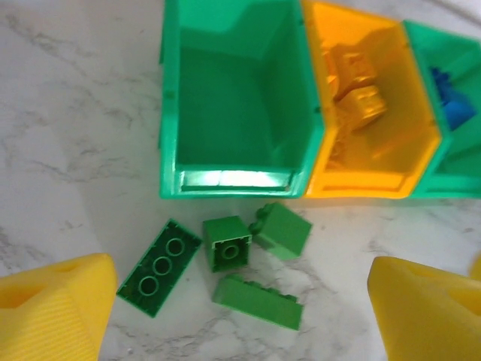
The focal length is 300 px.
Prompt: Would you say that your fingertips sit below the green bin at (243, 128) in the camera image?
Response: yes

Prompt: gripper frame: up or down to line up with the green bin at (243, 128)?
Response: down

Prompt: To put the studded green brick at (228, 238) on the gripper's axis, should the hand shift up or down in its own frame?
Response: down

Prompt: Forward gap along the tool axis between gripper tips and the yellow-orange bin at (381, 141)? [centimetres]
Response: 22.4cm

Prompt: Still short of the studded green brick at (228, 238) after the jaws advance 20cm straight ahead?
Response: no

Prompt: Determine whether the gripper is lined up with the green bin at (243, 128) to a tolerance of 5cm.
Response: yes

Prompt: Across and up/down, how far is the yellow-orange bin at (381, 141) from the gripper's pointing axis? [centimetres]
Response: right by 14.5cm and down by 4.5cm

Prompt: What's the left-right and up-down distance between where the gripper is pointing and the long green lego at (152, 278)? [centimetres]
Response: left by 6.3cm and down by 9.0cm

